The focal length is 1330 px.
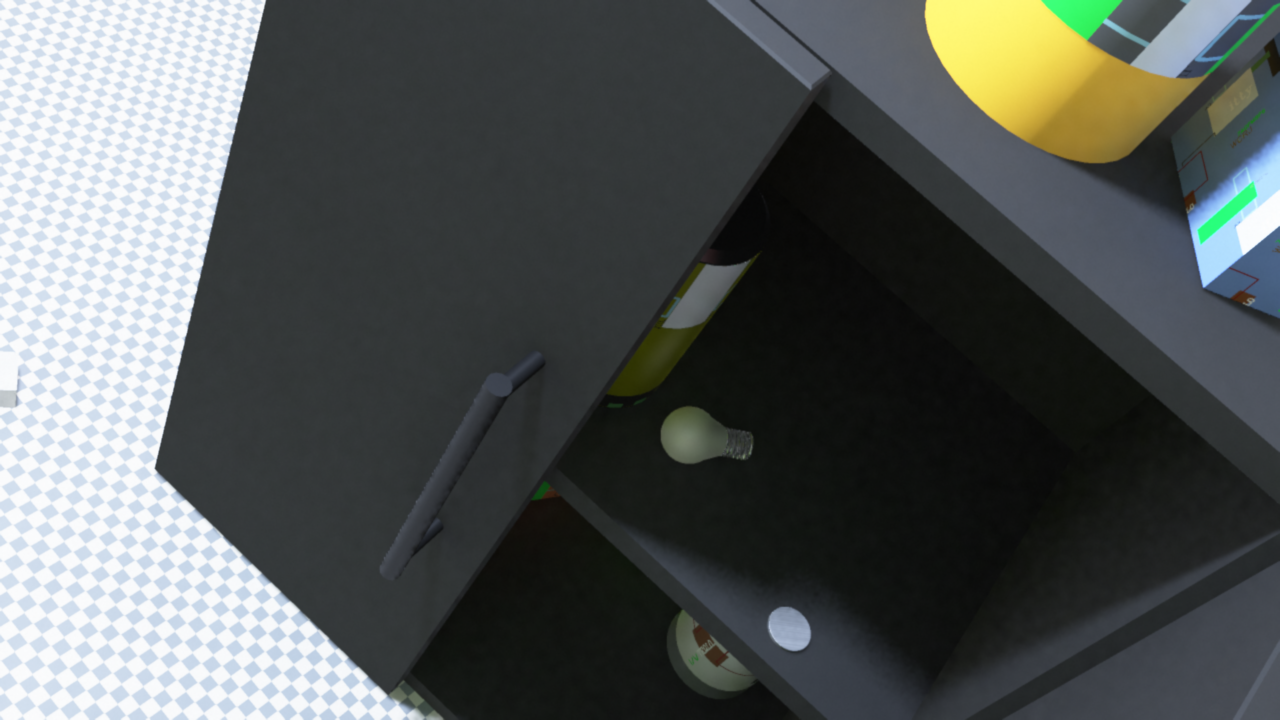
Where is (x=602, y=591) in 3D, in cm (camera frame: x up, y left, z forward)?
(-15.1, 2.4, 87.1)

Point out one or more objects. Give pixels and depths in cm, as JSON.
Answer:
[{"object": "bulb", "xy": [702, 437], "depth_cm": 61.0}]

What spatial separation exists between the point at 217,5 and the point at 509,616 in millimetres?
543

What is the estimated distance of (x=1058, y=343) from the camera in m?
0.71

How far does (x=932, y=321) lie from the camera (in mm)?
750

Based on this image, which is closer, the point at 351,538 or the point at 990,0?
the point at 990,0

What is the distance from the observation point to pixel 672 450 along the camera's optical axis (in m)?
0.61

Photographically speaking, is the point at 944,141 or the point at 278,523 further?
the point at 278,523

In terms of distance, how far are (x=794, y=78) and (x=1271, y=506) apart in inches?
8.10

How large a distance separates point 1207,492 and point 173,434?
55.2 centimetres

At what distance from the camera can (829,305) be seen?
728mm

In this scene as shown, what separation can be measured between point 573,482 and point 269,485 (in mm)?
221

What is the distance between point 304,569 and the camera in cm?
76.3

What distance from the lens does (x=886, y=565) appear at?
2.110 ft

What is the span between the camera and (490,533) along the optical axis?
63.0 centimetres

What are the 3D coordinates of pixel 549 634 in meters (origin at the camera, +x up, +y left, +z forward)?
(-0.173, 0.057, 0.839)

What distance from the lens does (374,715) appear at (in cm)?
78.1

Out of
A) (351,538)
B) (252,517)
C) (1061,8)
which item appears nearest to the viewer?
(1061,8)
